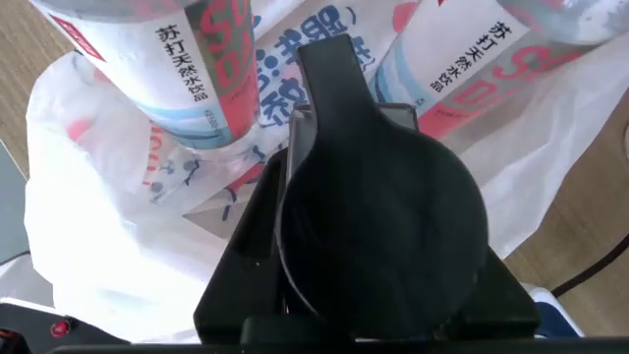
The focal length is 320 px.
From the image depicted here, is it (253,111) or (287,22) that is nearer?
(253,111)

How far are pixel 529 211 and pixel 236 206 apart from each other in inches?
7.36

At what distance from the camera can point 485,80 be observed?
0.11 meters

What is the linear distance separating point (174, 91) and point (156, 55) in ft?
0.07

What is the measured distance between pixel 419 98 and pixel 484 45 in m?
0.04

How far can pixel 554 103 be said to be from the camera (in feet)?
0.73

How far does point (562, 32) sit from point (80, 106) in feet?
0.72

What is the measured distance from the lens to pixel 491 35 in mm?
95

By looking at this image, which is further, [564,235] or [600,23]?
[564,235]

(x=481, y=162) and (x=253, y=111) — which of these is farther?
(x=481, y=162)

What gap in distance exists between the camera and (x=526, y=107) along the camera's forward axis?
23.2cm

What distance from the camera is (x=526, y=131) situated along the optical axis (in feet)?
0.71

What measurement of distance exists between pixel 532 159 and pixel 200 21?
217 mm

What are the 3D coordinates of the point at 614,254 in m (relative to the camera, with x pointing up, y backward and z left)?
(-0.059, -0.238, -0.226)

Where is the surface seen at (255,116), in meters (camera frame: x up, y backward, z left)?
(0.032, -0.173, 0.032)

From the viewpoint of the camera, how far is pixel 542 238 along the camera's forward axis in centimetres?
23.6

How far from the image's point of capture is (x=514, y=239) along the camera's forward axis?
0.645 feet

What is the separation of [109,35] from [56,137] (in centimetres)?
13.2

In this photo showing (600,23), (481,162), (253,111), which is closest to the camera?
(600,23)

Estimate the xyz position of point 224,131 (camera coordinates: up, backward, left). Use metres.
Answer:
(0.021, -0.152, 0.042)

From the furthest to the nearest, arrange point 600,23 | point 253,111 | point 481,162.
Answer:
point 481,162 > point 253,111 > point 600,23

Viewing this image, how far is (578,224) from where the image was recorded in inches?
9.44

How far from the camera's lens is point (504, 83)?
0.11 metres
